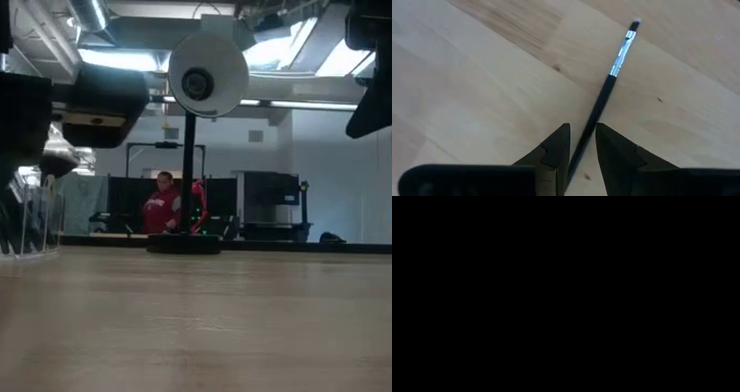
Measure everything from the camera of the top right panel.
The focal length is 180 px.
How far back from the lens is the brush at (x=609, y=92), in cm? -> about 13.5 cm
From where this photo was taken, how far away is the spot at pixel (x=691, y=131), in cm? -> about 12.7 cm
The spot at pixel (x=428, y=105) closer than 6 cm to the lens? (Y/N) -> N
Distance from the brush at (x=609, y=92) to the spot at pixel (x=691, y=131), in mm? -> about 65 mm
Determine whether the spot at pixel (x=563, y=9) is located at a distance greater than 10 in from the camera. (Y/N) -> N
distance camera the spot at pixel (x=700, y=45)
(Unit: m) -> about 0.126 m
